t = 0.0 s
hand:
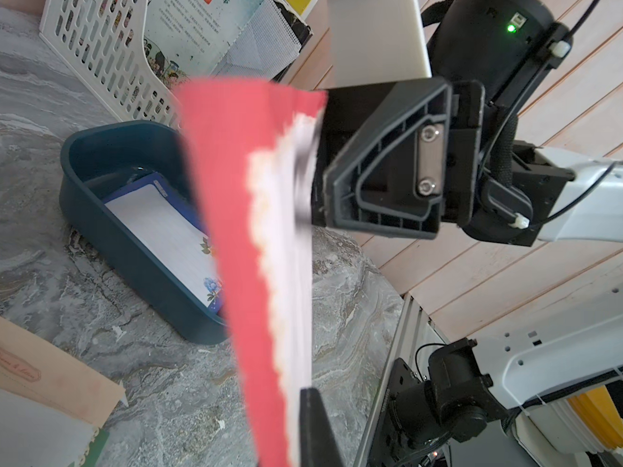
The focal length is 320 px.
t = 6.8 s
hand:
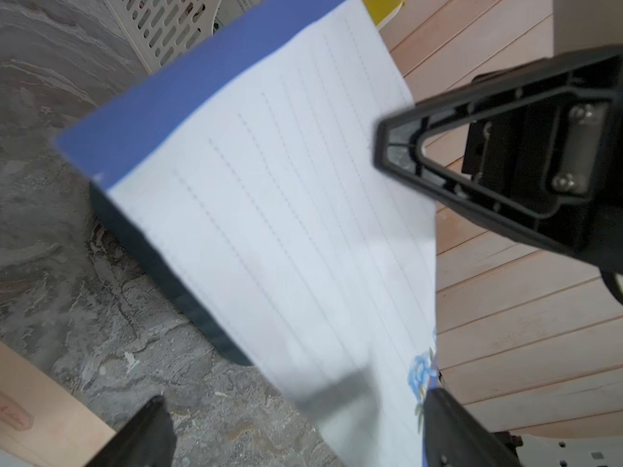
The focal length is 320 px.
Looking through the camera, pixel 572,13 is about 5.1 inches away.
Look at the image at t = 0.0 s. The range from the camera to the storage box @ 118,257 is 11.3 inches.
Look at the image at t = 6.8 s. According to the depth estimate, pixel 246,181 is 2.7 inches from the camera.
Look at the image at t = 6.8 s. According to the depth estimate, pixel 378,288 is 4.4 inches from the camera.
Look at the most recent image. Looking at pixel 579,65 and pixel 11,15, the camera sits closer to pixel 579,65.
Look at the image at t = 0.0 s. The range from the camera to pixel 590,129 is 21.4 inches.
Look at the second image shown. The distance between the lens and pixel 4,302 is 7.3 inches.
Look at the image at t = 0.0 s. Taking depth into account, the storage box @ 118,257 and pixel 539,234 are 13.8 inches apart.
